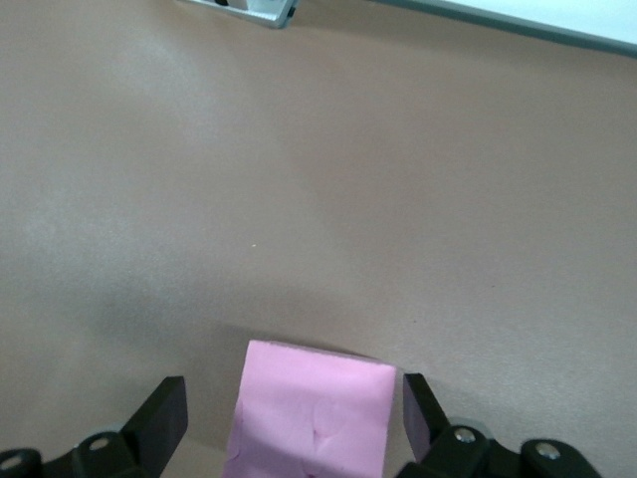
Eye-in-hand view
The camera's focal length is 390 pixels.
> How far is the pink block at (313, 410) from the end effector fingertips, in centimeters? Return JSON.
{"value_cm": 2.0}
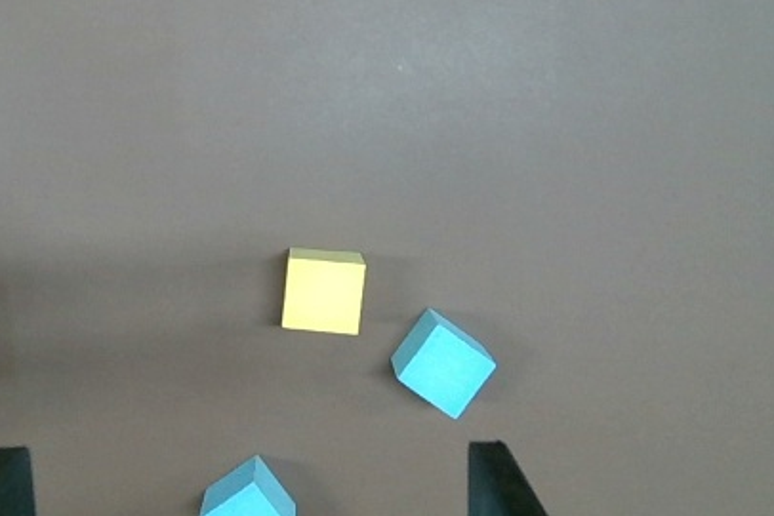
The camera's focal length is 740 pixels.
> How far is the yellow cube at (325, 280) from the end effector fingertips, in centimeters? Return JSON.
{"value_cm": 44.0}
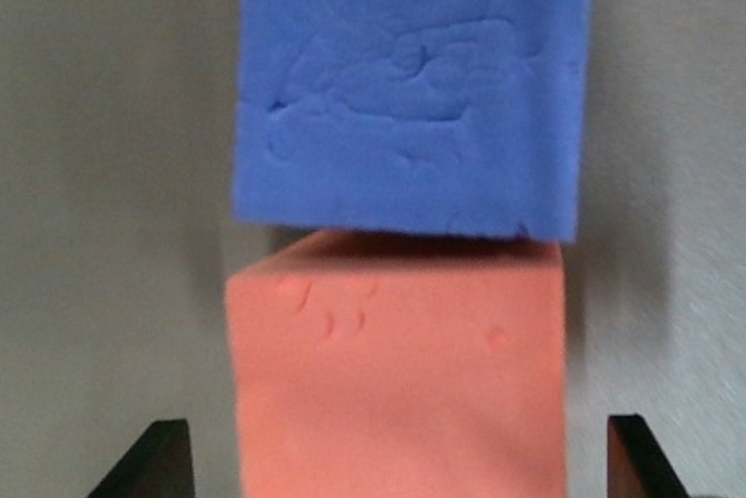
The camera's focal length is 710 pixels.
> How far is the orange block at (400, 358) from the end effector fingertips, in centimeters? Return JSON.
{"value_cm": 5.1}
